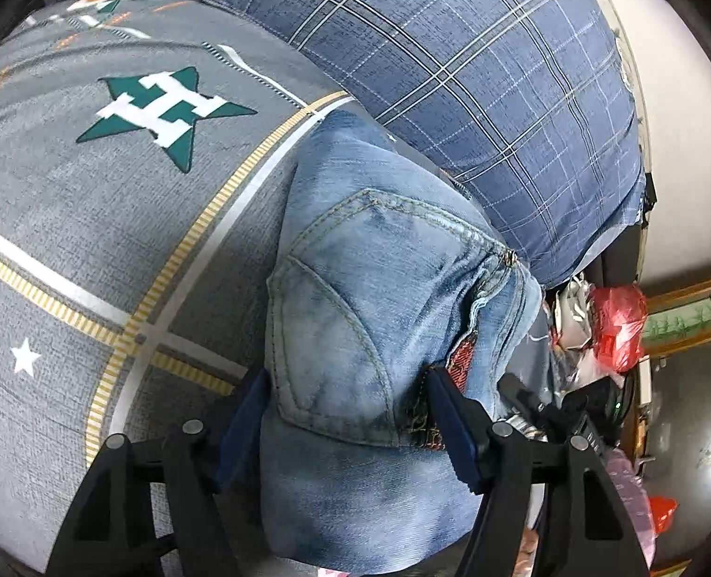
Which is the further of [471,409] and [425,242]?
[425,242]

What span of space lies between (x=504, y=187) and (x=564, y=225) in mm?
211

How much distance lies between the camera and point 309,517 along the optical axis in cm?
8.5

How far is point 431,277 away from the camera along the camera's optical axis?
12.2 cm

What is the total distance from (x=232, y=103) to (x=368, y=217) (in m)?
0.131

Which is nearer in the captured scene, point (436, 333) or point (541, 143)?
point (436, 333)

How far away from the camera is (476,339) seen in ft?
0.428

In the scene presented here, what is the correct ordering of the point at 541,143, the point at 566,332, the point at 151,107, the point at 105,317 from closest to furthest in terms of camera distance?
the point at 105,317, the point at 151,107, the point at 541,143, the point at 566,332

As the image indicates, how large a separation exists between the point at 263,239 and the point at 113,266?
0.079m

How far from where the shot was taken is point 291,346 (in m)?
0.107

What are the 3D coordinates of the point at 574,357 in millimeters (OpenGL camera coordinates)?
(586, -178, -590)

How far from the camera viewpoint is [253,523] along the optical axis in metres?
0.103

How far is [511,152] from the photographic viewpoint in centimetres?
34.8

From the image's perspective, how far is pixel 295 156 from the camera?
0.178 metres

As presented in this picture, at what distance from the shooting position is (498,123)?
1.035 ft

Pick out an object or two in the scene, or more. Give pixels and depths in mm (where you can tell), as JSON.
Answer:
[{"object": "red plastic bag", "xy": [618, 328]}, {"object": "bedspread", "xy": [93, 211]}, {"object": "jeans", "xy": [365, 314], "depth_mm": 107}, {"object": "blue plaid pillow", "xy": [491, 94], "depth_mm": 282}]

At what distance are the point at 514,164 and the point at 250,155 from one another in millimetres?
392

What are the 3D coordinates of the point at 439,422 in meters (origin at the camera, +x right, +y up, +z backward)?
(0.031, -0.049, -0.095)
